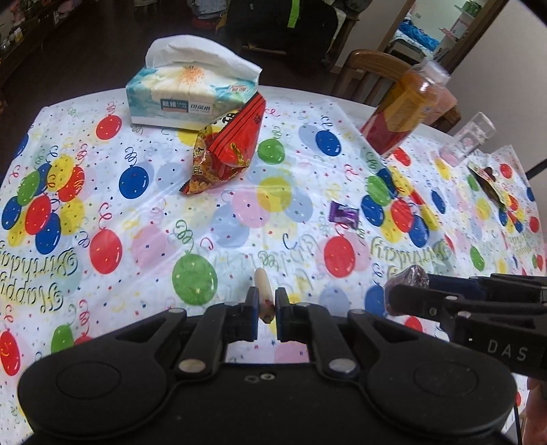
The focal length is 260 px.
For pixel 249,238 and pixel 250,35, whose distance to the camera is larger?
Farther: pixel 250,35
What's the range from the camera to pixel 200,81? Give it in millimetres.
About 250 mm.
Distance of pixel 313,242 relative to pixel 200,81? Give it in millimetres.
That's roughly 231 mm.
